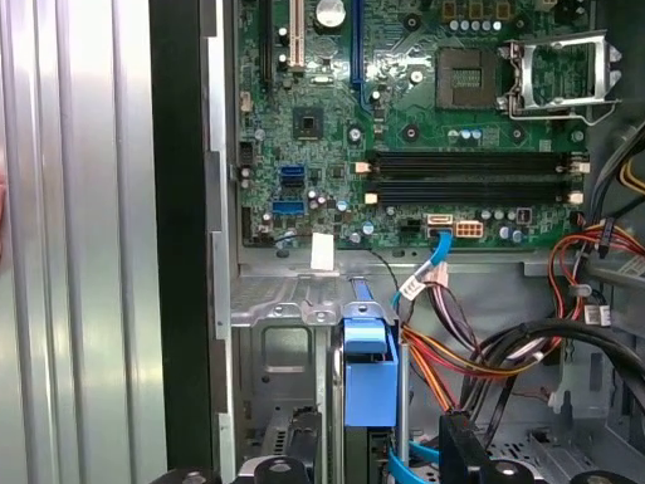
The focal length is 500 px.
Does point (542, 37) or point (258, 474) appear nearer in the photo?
point (258, 474)

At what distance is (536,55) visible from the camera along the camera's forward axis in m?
0.343

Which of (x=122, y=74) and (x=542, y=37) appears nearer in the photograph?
(x=542, y=37)

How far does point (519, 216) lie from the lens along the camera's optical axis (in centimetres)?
34.6

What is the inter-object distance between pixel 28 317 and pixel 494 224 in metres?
0.351

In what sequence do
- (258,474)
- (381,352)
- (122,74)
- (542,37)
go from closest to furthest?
1. (258,474)
2. (381,352)
3. (542,37)
4. (122,74)

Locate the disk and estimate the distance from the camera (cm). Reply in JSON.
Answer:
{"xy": [369, 377], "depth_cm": 19.7}

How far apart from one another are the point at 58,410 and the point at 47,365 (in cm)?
3.6

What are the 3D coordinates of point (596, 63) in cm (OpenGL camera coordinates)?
(18.1, 11.8, -32.1)

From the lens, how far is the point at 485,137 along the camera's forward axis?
348mm

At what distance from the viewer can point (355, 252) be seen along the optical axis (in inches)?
14.06

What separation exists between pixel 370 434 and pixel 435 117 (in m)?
0.229

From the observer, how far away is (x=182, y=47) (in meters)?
0.192

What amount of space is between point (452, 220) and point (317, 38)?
0.157 m

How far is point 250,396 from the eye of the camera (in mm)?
377

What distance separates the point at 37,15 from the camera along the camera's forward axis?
1.194 ft

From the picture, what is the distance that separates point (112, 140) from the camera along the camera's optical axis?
370 millimetres

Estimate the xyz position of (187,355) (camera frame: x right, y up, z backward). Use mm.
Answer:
(-54, -46, -201)
